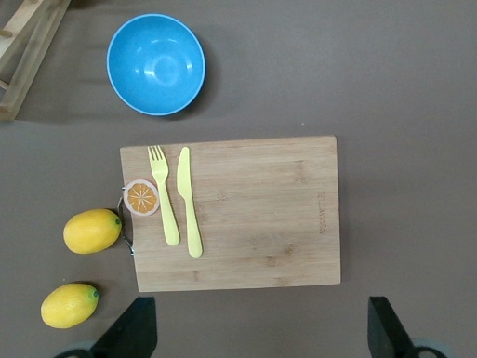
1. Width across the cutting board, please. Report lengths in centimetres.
32.5 cm
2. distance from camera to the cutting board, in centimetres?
56.1 cm
